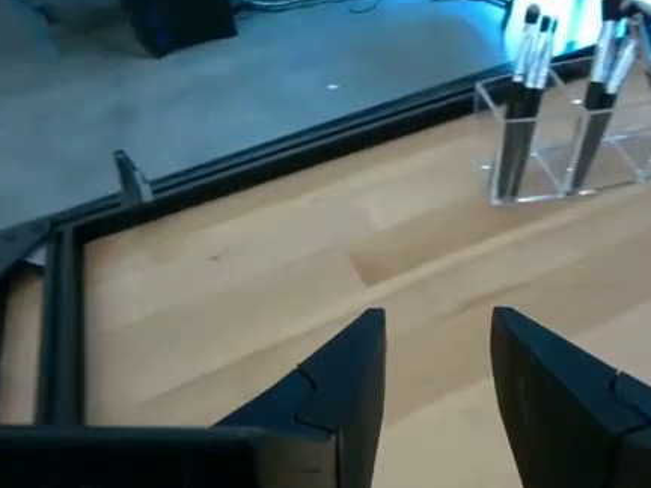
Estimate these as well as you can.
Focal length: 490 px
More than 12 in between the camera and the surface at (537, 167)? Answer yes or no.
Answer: yes
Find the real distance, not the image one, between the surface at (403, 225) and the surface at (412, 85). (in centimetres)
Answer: Best guess: 183.6 cm.
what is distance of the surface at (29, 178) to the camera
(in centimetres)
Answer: 195.5 cm.
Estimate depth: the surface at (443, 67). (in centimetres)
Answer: Roughly 212.6 cm from the viewpoint.
